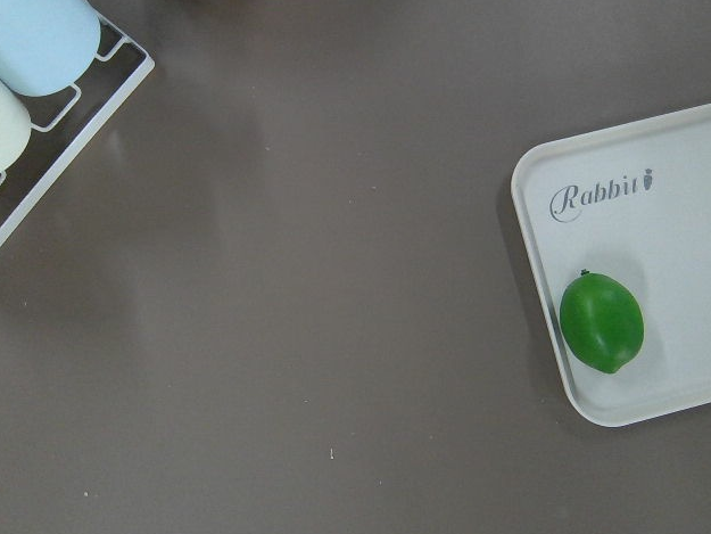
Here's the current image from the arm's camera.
### What distance is the spot at (251, 489) from the camera at?
[1] 396 millimeters
[2] 827 millimeters
[1]

### In the actual world, the spot at (387, 89) is how far from the spot at (251, 489)?
[1] 594 millimeters
[2] 329 millimeters
[2]

### Estimate the distance between the camera and the spot at (625, 170).
[1] 419 millimeters
[2] 289 millimeters
[3] 199 millimeters
[1]

